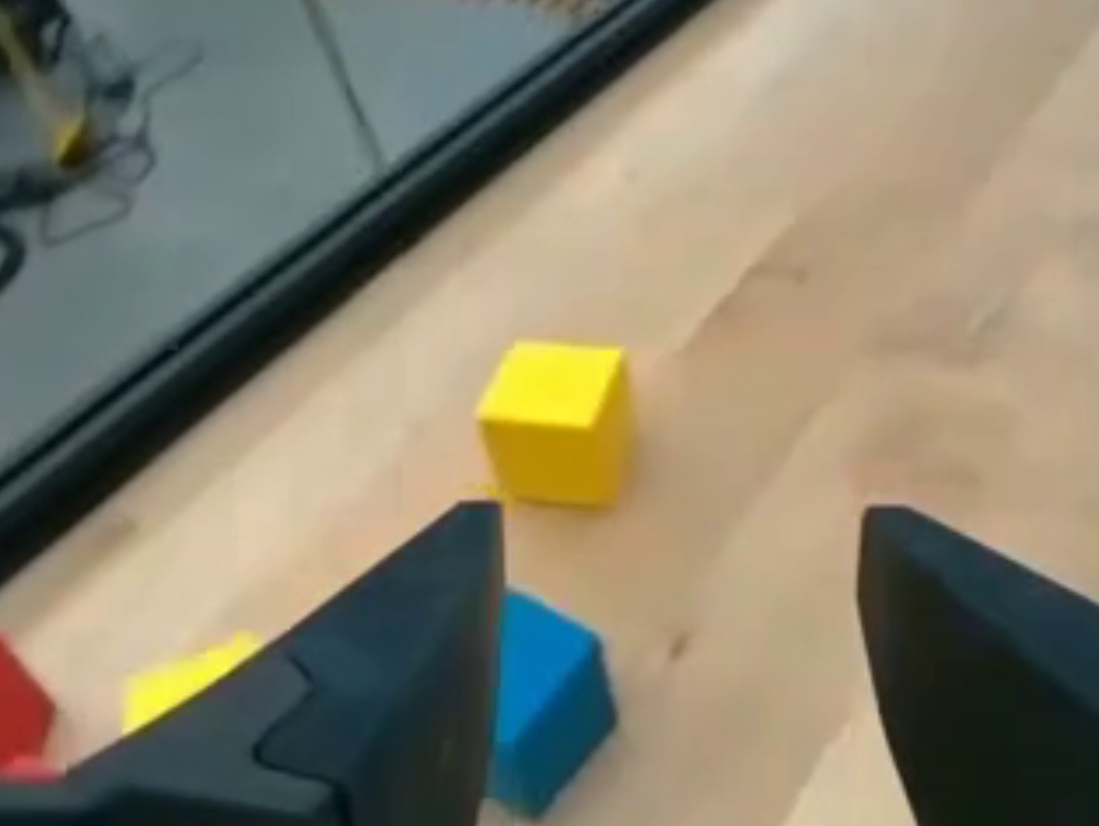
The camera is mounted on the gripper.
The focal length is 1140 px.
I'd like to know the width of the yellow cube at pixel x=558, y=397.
Approximately 0.037 m

